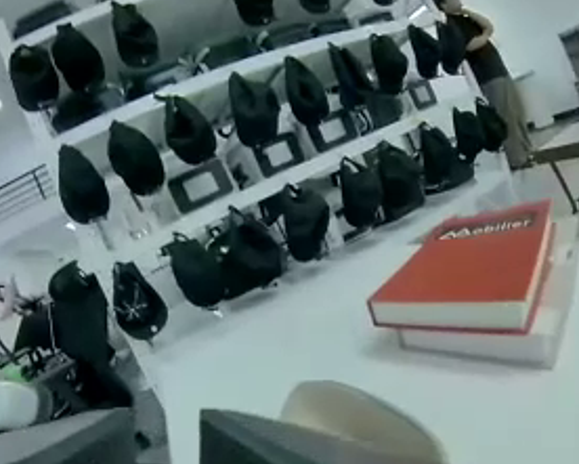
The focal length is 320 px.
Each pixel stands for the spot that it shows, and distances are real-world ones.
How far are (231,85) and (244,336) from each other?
802 mm

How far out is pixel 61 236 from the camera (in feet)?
16.903

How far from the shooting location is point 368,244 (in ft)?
4.304

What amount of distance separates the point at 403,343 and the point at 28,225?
6844 millimetres

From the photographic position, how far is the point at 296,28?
54.10 inches

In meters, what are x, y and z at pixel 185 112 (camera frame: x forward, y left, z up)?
(0.898, 0.297, 0.370)

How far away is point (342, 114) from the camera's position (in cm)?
140.5

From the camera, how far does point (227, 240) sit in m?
0.975

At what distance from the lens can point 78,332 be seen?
1.176m

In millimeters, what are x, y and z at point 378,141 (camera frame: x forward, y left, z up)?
(1251, -349, 339)

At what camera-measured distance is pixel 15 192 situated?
15.389ft

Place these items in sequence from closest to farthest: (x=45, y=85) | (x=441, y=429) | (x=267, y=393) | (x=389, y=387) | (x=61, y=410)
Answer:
(x=441, y=429), (x=389, y=387), (x=267, y=393), (x=45, y=85), (x=61, y=410)

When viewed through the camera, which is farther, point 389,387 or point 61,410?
point 61,410

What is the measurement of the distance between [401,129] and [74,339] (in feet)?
5.523

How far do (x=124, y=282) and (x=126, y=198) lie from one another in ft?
0.928

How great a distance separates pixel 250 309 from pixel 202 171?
0.528 m

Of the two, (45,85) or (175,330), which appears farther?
(175,330)

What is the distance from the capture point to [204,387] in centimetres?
44.2

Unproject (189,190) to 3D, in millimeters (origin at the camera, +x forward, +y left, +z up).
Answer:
(1107, 353, 156)

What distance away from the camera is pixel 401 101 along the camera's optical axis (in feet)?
5.212

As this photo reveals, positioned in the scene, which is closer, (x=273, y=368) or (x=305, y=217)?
(x=273, y=368)

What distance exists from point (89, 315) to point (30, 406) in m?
1.379

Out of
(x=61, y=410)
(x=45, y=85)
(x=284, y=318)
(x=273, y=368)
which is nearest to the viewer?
(x=273, y=368)
